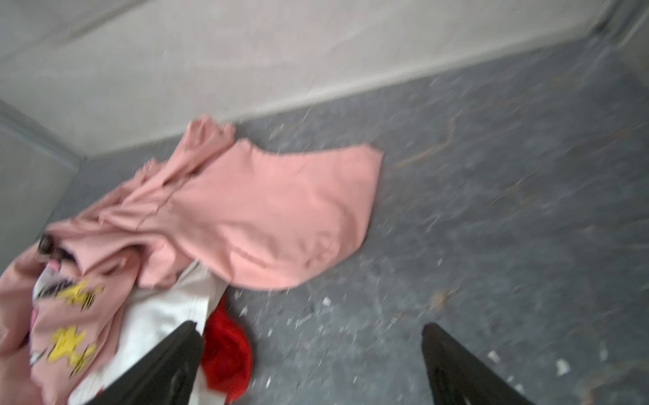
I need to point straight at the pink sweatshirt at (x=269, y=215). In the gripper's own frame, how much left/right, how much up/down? 2.3 in left and 3.1 in down.
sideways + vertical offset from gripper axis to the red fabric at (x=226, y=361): 3.5 in left and 6.6 in down.
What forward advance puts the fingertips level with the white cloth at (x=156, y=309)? 4.5 in.
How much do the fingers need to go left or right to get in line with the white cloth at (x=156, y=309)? 6.6 in left.
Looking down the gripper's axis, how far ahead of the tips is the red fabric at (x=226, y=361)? 3.4 in.
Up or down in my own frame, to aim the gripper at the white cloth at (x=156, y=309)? Down.
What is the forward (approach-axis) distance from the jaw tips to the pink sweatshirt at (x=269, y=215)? 9.0 in.
